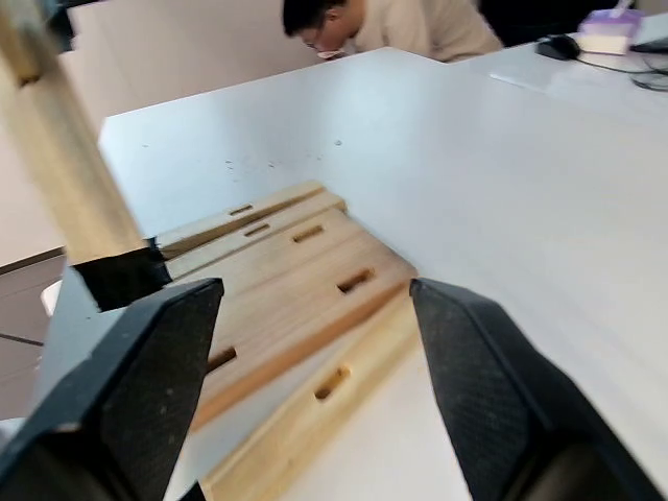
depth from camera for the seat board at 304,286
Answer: 274 millimeters
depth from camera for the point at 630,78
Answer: 530 millimeters
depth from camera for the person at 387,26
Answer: 902 millimeters
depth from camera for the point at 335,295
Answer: 262 millimeters
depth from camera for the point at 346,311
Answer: 249 millimeters
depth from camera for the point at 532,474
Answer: 54 millimeters
